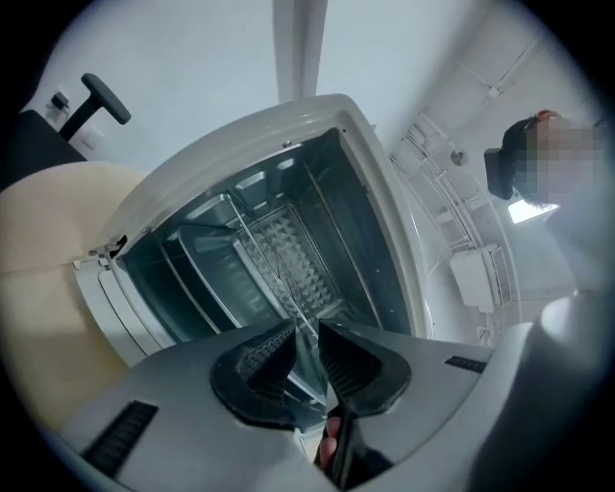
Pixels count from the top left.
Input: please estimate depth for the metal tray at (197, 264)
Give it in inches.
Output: about 4.1 inches
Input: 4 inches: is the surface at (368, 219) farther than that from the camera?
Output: yes
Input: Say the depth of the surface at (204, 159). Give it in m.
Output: about 0.069 metres
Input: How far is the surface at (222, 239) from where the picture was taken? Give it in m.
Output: about 0.232 metres
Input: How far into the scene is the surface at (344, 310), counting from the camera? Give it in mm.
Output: about 369 millimetres
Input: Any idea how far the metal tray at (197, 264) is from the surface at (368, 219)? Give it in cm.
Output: about 15.9 centimetres
